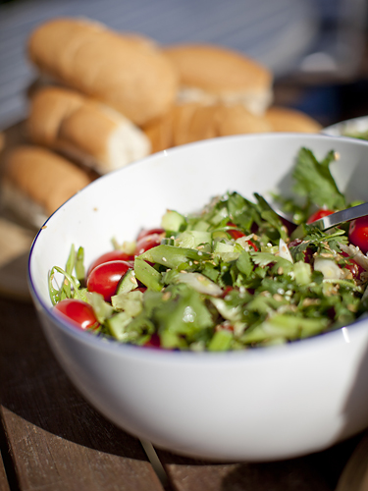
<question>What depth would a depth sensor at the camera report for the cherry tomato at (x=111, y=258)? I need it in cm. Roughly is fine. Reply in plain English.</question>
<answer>It's 40 cm away.</answer>
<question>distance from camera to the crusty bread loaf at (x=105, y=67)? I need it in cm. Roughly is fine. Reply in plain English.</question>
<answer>Approximately 64 cm.</answer>
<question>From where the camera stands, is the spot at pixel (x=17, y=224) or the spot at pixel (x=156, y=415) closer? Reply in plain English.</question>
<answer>It's the spot at pixel (x=156, y=415).</answer>
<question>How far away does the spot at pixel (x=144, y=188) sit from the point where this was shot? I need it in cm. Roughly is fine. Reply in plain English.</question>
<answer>The spot at pixel (x=144, y=188) sits about 43 cm away.</answer>
